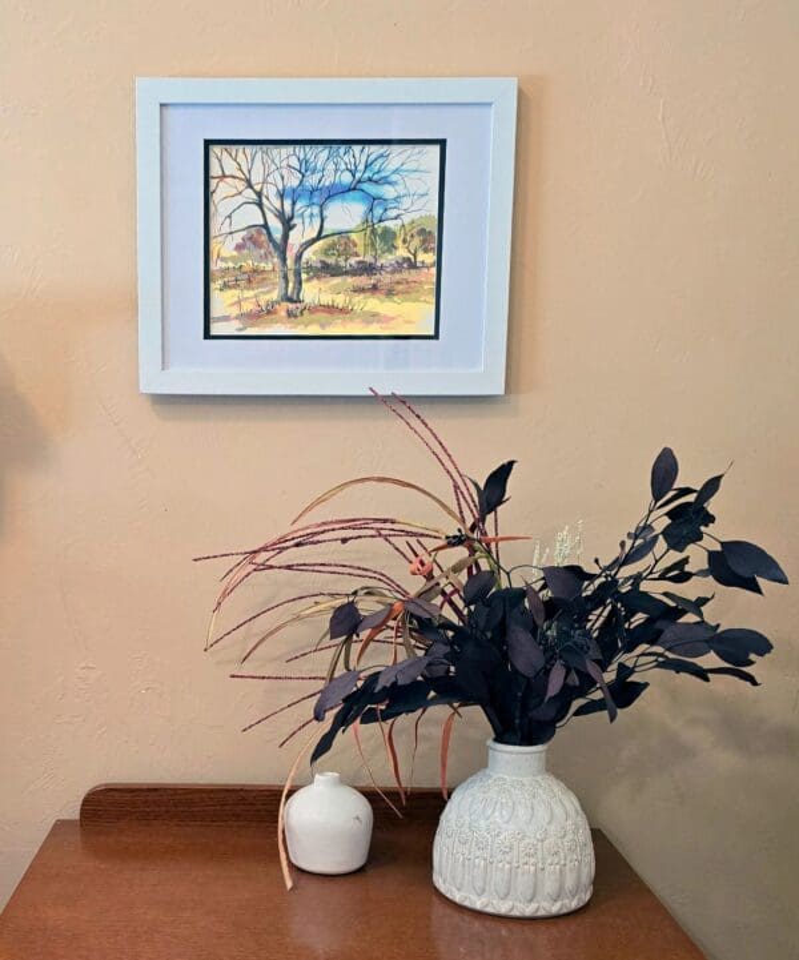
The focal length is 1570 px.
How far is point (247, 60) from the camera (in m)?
1.637
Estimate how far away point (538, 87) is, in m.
1.640
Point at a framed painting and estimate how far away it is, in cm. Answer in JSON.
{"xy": [324, 236], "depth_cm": 165.0}
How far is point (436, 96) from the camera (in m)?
1.623
